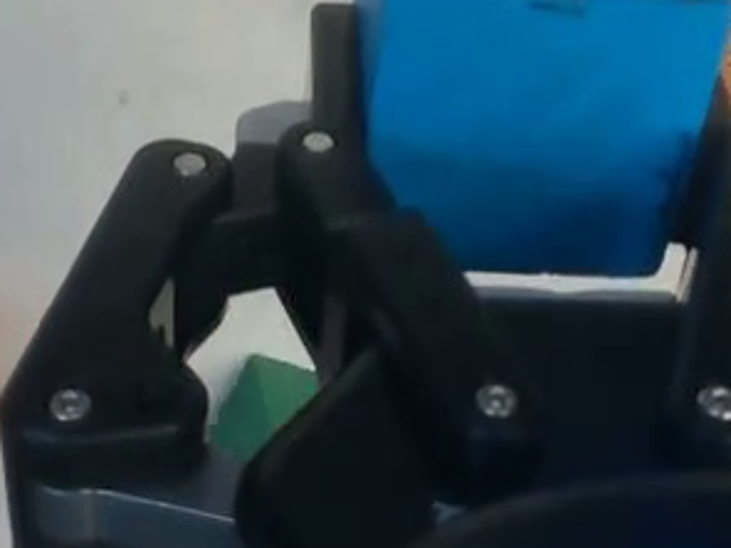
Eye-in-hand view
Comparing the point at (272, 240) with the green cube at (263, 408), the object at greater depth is the green cube at (263, 408).
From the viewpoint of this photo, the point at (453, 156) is 189 mm away.
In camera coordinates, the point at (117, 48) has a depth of 462 mm.
